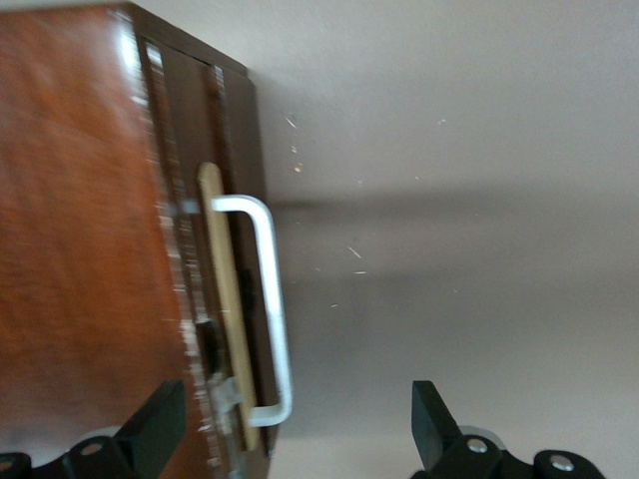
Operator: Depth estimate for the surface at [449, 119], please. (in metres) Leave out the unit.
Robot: 0.358
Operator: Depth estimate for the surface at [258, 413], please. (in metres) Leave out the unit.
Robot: 0.273
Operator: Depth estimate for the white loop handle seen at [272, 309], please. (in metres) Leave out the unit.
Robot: 0.243
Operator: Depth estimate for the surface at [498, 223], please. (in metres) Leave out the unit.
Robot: 0.385
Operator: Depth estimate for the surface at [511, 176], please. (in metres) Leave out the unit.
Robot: 0.372
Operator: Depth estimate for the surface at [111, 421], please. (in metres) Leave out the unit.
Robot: 0.212
